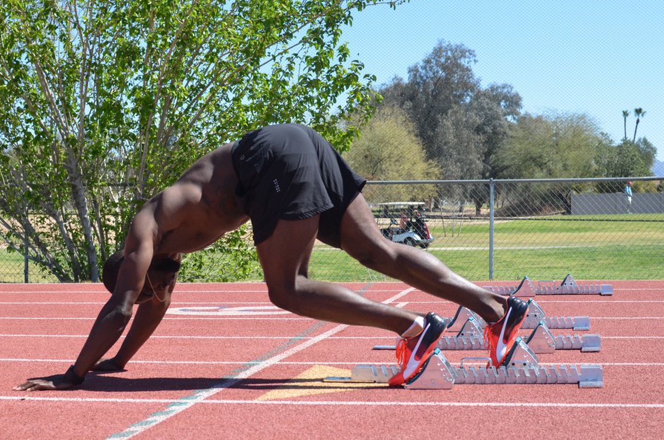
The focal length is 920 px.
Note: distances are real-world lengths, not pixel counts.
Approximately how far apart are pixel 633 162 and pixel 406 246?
73.4m

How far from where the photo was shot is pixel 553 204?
2166 centimetres

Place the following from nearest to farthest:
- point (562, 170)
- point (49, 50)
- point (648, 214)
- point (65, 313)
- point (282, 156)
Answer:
1. point (282, 156)
2. point (65, 313)
3. point (49, 50)
4. point (648, 214)
5. point (562, 170)

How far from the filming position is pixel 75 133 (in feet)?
50.1

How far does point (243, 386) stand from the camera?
5.49 metres

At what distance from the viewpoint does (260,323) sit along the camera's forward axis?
29.3ft

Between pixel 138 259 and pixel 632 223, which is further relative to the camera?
pixel 632 223

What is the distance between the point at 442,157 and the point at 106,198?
56214 mm

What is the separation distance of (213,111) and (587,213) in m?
10.8

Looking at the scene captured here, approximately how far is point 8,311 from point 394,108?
56995mm

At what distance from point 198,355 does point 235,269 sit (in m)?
8.96

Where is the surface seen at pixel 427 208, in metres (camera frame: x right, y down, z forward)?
(4.01, -0.49, 38.67)

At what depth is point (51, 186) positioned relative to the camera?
1539cm

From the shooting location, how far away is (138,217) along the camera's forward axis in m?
5.17

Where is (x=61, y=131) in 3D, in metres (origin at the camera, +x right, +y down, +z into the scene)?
(-4.51, -1.47, 15.14)

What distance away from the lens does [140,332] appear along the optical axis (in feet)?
19.4

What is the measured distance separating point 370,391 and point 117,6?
10897 mm

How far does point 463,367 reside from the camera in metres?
5.58

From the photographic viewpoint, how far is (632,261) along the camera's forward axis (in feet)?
68.4

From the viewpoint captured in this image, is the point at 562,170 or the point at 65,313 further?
the point at 562,170

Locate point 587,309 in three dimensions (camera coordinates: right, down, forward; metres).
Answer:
(2.73, 0.96, 9.87)

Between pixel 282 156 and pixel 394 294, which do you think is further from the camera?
pixel 394 294

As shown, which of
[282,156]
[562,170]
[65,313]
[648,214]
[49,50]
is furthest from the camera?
[562,170]
